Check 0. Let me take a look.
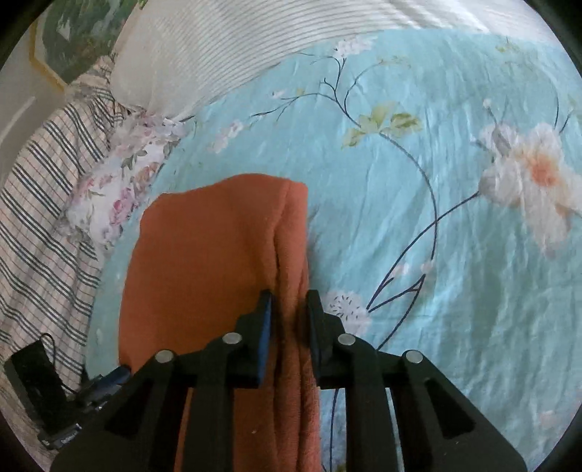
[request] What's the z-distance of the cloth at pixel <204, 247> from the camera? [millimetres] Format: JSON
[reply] {"estimate_mm": 157}
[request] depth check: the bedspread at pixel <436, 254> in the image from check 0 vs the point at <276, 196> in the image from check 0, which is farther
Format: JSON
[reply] {"estimate": "point at <276, 196> in the image from check 0"}
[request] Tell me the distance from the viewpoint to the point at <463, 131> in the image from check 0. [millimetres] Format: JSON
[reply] {"estimate_mm": 118}
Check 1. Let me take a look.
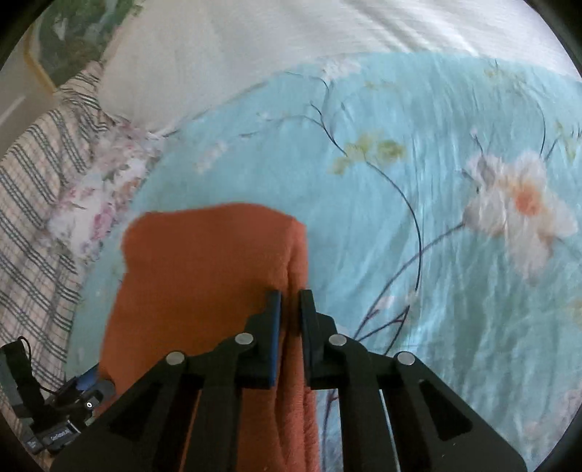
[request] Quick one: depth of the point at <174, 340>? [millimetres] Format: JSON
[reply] {"estimate_mm": 134}
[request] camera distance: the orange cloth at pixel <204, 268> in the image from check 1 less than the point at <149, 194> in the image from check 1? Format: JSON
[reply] {"estimate": true}
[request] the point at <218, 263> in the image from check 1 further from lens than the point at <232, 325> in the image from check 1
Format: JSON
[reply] {"estimate": true}
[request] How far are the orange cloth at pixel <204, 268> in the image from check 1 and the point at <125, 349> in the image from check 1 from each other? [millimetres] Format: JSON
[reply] {"estimate_mm": 119}
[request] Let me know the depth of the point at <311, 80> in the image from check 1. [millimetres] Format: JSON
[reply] {"estimate_mm": 261}
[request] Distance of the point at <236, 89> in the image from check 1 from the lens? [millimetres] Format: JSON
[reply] {"estimate_mm": 346}
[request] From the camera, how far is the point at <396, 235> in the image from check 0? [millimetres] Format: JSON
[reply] {"estimate_mm": 128}
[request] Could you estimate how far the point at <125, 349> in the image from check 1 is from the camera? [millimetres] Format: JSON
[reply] {"estimate_mm": 147}
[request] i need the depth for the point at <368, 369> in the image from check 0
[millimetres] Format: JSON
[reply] {"estimate_mm": 61}
